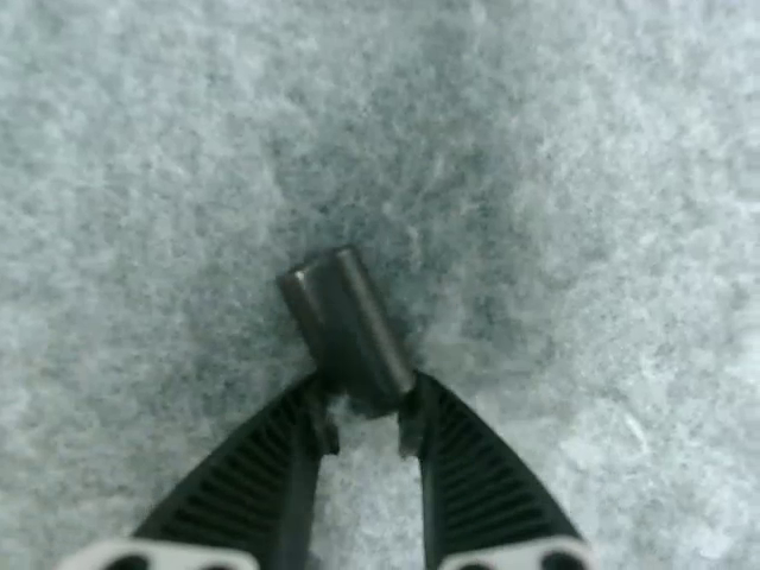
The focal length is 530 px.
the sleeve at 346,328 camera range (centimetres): 11.6
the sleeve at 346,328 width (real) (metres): 0.020
